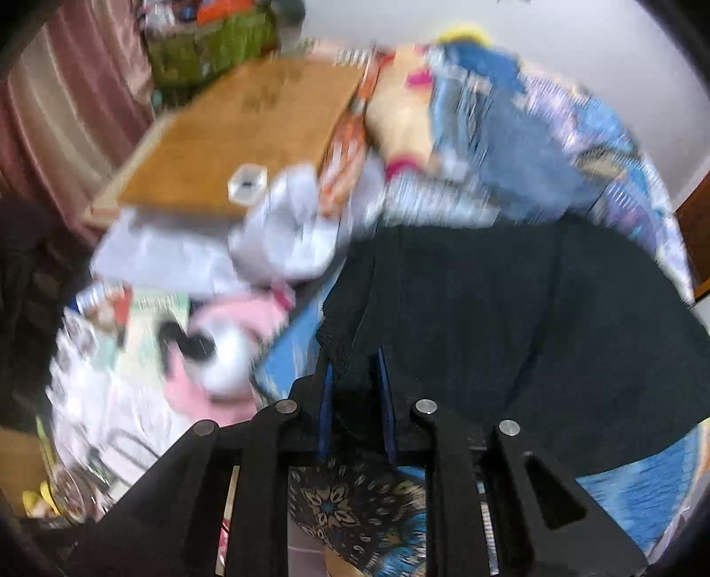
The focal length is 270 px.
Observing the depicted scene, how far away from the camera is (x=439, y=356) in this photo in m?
0.15

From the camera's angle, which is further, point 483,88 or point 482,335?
point 483,88

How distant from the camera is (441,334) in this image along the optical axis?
157 millimetres

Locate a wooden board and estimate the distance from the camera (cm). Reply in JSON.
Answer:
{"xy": [248, 133], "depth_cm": 34.9}

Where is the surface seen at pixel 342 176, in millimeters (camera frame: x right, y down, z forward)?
(-20, -160, 374)

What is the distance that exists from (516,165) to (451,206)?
0.18m

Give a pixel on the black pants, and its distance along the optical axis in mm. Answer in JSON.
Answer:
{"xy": [510, 319], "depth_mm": 155}

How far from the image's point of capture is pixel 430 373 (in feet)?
0.48

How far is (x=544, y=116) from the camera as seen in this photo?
1.391 feet

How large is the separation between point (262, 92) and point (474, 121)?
0.40 metres

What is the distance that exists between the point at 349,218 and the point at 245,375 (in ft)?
0.70

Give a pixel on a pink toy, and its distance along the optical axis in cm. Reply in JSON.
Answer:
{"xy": [222, 337], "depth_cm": 20.5}

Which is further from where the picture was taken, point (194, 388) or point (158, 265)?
point (158, 265)

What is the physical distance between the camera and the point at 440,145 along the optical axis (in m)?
0.30

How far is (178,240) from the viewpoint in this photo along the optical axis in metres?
0.35

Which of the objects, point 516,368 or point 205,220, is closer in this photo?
point 516,368

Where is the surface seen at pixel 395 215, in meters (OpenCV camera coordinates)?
(0.040, -0.072, 0.268)

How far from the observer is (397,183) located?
0.892ft

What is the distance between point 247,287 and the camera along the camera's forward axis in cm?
32.8

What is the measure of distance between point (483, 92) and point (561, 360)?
1.703 ft
